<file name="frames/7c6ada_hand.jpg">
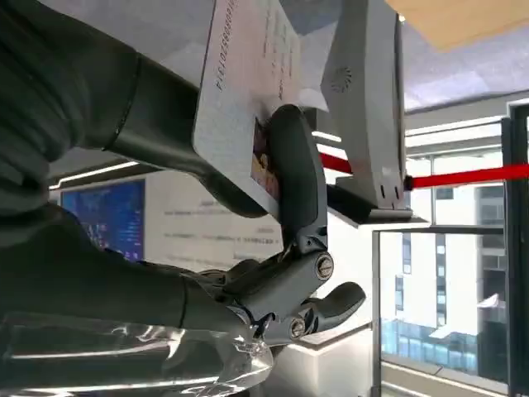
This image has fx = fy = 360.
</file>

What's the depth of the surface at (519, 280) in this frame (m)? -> It's 2.80 m away.
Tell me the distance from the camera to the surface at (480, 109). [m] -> Roughly 3.01 m from the viewpoint.
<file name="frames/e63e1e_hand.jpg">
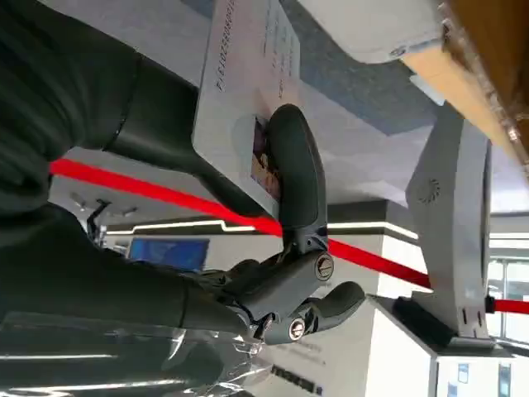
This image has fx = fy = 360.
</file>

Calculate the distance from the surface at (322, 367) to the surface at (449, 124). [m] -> They're about 2.72 m apart.
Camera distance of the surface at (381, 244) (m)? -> 3.11 m or so.
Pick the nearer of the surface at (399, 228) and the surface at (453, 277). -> Pretty sure it's the surface at (453, 277).
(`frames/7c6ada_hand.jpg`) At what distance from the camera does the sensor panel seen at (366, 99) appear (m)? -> 1.22 m or so.
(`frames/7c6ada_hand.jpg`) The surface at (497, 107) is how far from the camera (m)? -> Around 2.91 m.
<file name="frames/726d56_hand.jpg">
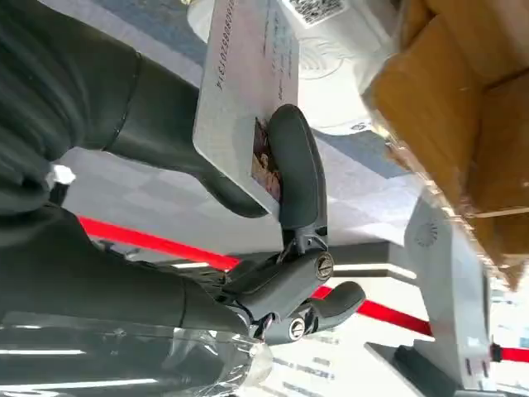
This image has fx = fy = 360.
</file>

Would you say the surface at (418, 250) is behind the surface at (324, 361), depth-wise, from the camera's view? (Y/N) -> N
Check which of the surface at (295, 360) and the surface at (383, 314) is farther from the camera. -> I think the surface at (295, 360).
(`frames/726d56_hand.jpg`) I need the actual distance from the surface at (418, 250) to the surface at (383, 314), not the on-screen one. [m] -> Roughly 0.35 m in a straight line.
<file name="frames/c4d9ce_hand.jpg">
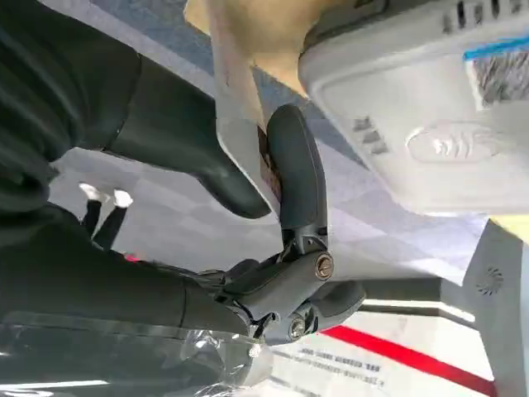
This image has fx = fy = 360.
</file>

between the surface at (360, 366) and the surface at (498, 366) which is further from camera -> The surface at (360, 366) is more distant.
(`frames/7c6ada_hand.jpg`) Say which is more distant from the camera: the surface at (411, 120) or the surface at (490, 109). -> The surface at (411, 120).
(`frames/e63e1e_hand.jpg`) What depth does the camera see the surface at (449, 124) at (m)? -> Around 1.27 m.
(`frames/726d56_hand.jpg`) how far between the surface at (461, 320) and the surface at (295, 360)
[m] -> About 2.86 m.
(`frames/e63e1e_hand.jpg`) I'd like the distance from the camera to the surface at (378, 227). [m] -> The surface at (378, 227) sits about 3.19 m away.
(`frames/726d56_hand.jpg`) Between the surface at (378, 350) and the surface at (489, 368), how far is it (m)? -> My estimate is 0.38 m.
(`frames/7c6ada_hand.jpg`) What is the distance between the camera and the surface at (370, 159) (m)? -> 1.20 m, roughly.
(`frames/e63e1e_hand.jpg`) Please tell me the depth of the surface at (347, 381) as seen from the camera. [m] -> Close to 3.00 m.
